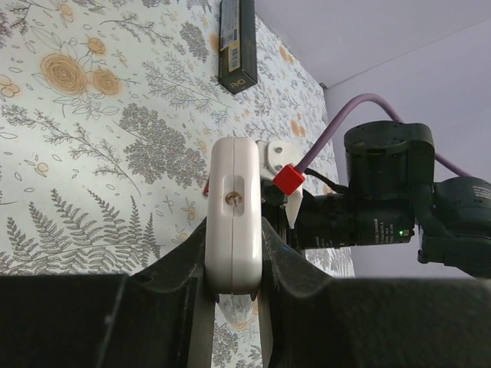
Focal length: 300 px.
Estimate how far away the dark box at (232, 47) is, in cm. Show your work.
True size ≈ 5.8 cm
Opposite edges: (220, 47), (255, 47)
Size in the image = 255 - 220 = 35 px
Depth = focal length · true size / size in the image = 300 · 5.8 / 35 = 49.7 cm
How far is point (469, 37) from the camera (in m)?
0.77
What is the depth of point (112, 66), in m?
0.32
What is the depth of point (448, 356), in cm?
2.9
